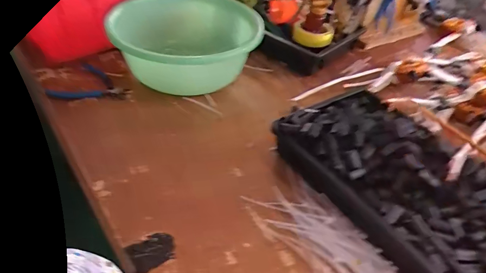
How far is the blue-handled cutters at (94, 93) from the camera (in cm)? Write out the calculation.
Edges: (44, 92), (130, 90)
Real size ≈ 17.2 cm
Apparent size = √((130 − 44)² + (92 − 90)²) = 86 px
Focal length ≈ 360 px
Depth = focal length × real size ÷ apparent size = 360 × 17.2 ÷ 86 = 72.0 cm
